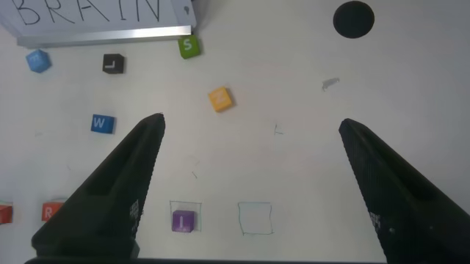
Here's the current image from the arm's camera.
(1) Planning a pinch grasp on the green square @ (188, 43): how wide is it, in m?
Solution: about 0.031 m
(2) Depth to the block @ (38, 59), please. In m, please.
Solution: about 0.419 m
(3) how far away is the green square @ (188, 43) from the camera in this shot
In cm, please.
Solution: about 37.8 cm
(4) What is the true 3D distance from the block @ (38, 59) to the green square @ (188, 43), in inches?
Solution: about 10.9 in
